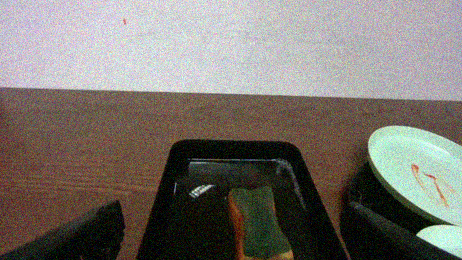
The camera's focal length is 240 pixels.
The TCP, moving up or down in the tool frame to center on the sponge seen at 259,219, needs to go 124 mm down.
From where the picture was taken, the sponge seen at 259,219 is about 250 mm away.
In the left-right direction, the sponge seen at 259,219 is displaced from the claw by 29 mm to the right.
